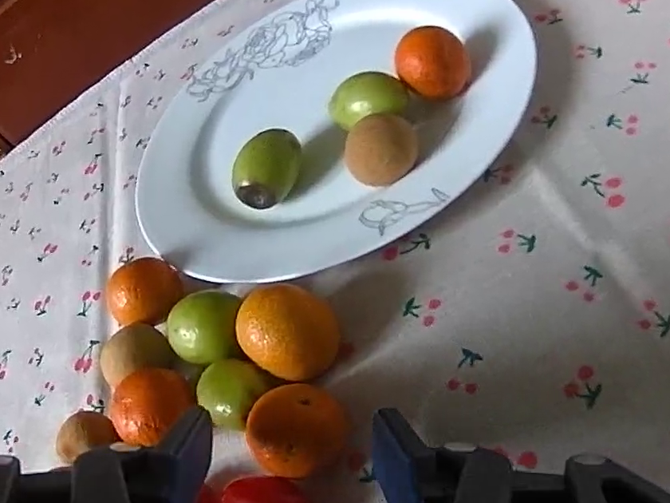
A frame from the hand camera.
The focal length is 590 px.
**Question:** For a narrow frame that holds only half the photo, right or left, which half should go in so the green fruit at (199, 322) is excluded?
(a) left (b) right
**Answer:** (b)

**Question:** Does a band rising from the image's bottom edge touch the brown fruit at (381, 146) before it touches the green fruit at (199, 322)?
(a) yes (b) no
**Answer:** (b)

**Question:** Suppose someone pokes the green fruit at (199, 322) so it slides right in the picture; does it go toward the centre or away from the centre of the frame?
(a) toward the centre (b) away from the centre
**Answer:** (a)

